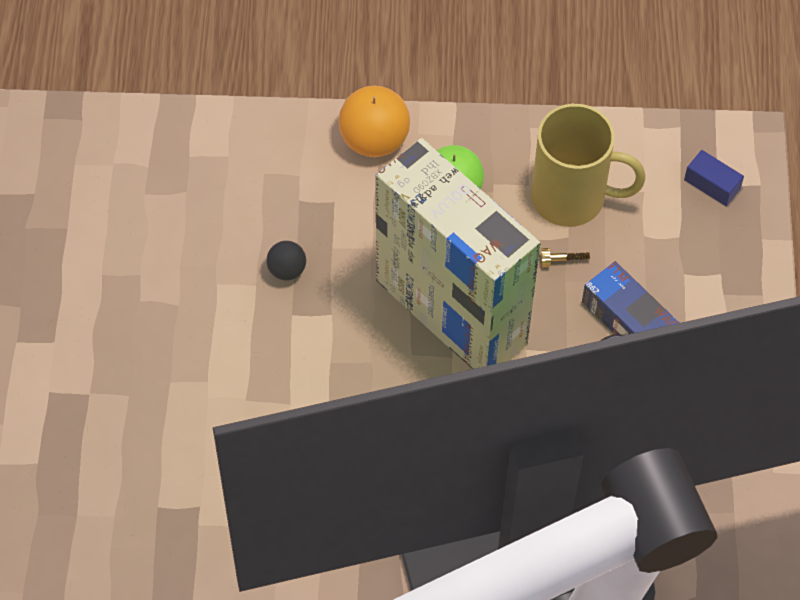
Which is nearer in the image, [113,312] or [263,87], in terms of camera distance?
[113,312]

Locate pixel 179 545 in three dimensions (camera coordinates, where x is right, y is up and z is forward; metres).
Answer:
(-0.207, -0.230, 2.062)

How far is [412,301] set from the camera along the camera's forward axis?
2156 millimetres

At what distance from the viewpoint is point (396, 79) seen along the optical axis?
3.41 metres

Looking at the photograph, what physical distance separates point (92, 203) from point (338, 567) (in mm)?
509

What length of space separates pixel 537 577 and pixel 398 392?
190mm

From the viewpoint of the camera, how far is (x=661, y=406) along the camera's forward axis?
71.76 inches

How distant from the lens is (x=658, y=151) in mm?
2272

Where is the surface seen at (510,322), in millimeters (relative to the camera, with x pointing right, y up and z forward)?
(104, -21, 2078)

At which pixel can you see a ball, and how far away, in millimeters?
(286,260), 2165 millimeters

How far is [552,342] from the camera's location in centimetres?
216.6

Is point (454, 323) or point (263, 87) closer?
point (454, 323)

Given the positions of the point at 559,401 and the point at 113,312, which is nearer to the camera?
the point at 559,401

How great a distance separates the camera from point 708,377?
1.79 meters

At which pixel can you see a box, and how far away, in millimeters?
[454, 257], 2002 millimeters

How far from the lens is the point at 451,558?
204.7cm

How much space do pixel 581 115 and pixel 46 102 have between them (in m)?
0.56

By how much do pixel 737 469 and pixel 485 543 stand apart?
9.68 inches

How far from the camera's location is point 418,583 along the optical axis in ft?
6.68
